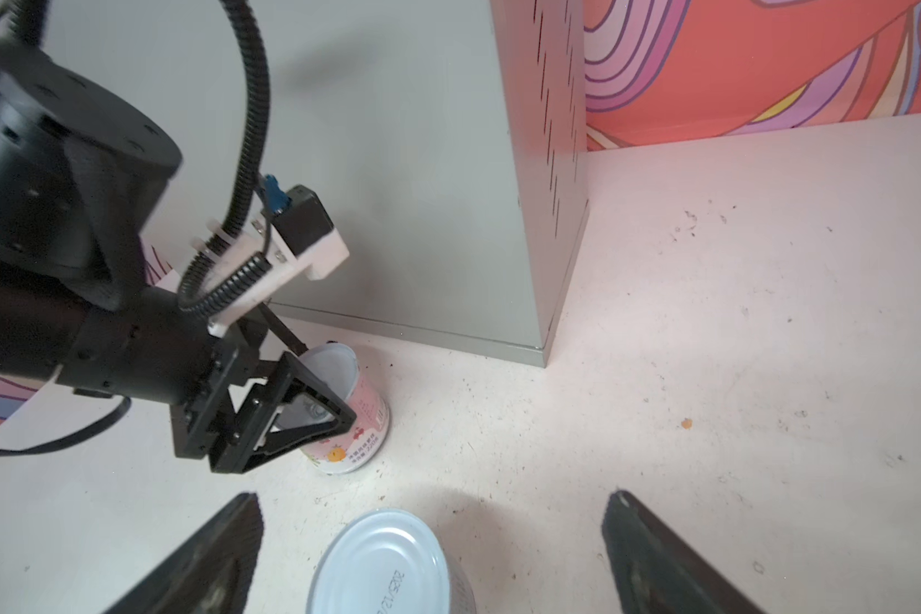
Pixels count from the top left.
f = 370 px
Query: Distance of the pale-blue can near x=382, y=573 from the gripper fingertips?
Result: Estimated at 125 millimeters.
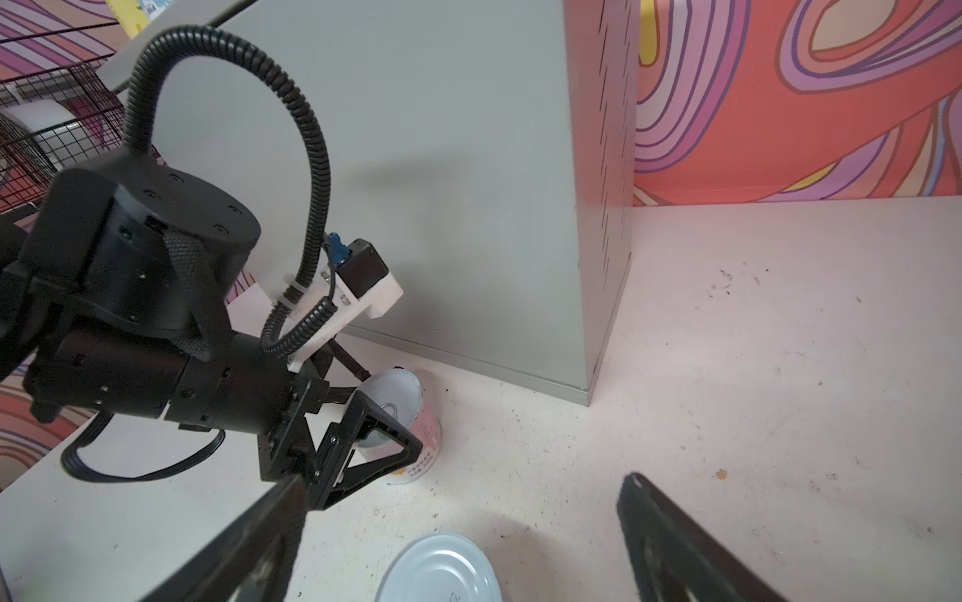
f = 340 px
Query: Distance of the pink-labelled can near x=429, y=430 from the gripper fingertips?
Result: Estimated at 216 millimeters.
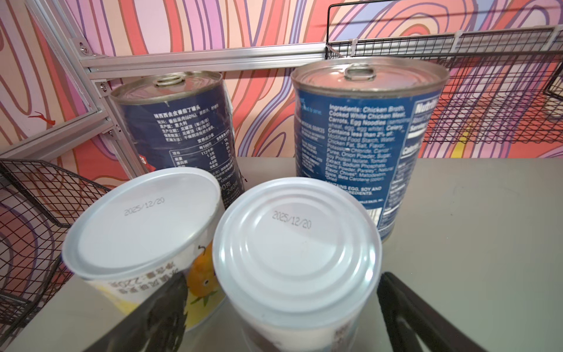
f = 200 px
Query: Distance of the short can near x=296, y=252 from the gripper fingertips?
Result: Estimated at 22 millimeters.
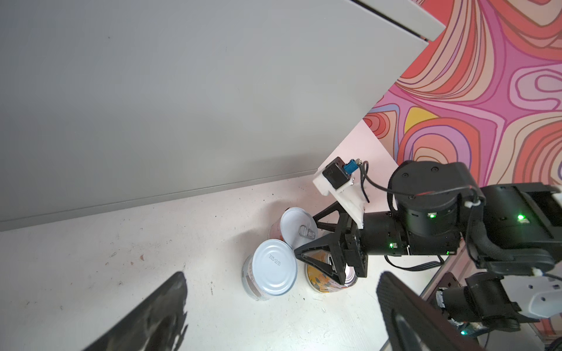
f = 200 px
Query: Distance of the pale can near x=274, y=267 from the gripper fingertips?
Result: Estimated at 218 millimeters.
